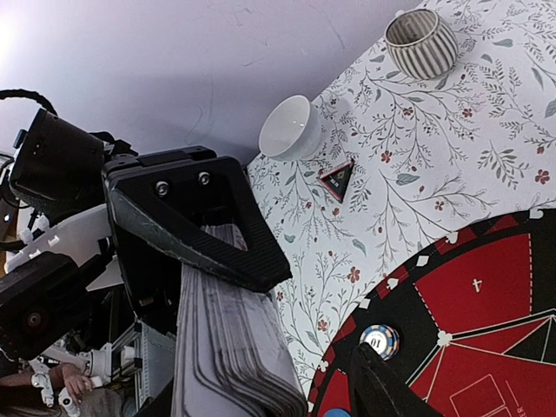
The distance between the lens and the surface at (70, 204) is 17 cm.
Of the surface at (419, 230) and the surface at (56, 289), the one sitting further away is the surface at (419, 230).
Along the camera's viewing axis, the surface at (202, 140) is 65 cm out.
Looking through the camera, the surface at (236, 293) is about 9 cm away.
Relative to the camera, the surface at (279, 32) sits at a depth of 50 cm.
